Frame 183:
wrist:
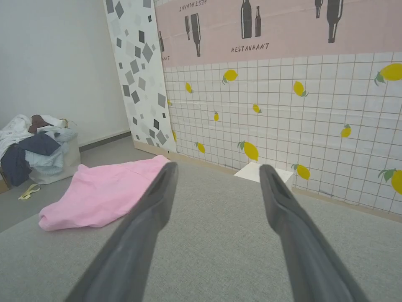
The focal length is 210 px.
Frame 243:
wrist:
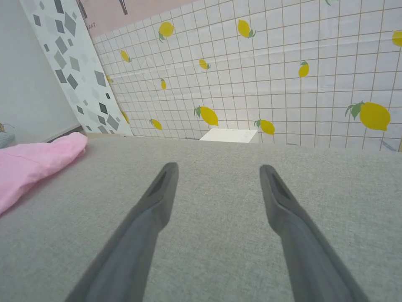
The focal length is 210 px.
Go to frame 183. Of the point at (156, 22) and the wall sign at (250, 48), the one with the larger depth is the point at (156, 22).
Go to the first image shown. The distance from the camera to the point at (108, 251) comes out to 6.3cm.
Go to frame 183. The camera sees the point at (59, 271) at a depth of 29.6cm.
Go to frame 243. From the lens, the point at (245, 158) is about 26.0cm away.
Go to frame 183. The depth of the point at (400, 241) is 27.1cm.
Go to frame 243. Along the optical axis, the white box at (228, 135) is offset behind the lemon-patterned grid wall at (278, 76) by 16.7cm.
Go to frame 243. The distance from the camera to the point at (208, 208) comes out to 19.3cm.
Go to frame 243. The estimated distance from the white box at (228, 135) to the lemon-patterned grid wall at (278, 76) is 29.3cm.
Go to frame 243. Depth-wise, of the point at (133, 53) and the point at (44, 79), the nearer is the point at (133, 53).
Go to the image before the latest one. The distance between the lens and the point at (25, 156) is 127.0cm.
